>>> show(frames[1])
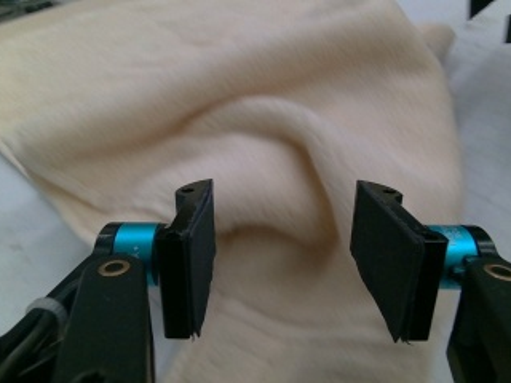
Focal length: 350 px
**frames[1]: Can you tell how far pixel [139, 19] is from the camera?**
339 millimeters

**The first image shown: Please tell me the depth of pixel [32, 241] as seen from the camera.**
177 millimeters

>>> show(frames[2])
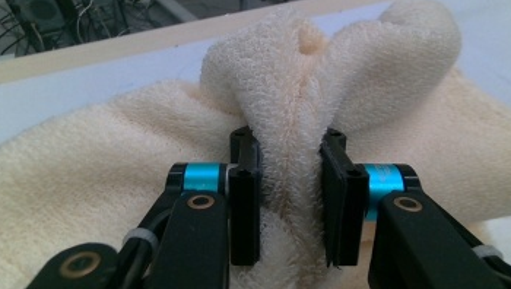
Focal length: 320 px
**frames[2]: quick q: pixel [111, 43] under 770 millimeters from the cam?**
yes

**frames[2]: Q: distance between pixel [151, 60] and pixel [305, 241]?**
267 millimeters

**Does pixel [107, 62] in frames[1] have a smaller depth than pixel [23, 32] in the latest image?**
yes

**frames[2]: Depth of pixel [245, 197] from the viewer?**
80 millimeters

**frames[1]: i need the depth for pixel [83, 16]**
338 millimeters

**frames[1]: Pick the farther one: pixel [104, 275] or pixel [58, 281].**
pixel [58, 281]

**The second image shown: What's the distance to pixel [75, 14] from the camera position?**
1366 millimeters

